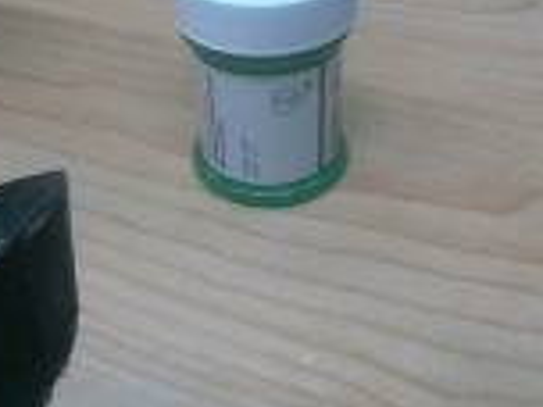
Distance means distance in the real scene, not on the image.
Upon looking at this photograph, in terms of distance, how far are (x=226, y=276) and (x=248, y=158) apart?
1.14 inches

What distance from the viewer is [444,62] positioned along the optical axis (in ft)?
0.771

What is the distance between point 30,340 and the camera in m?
0.084

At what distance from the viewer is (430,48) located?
0.241 m

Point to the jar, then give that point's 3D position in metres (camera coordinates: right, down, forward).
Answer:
(262, 62), at (-0.002, -0.030, 0.162)

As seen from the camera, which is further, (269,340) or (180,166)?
(180,166)

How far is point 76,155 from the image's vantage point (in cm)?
20.5

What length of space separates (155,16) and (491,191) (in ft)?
0.427

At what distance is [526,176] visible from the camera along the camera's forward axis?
0.195 metres

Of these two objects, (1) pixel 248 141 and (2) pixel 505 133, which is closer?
(1) pixel 248 141

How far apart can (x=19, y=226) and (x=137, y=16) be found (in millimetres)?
191

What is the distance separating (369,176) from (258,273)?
0.042 meters

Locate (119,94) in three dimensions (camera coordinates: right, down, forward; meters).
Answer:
(-0.044, -0.032, 0.226)

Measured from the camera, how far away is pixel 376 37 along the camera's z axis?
0.246 meters

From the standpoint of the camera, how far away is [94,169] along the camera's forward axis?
201 mm

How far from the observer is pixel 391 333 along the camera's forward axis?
6.27 inches

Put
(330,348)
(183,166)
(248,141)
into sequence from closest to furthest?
1. (330,348)
2. (248,141)
3. (183,166)

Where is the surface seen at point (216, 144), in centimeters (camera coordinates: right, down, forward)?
(-1.3, -1.4, 18.5)
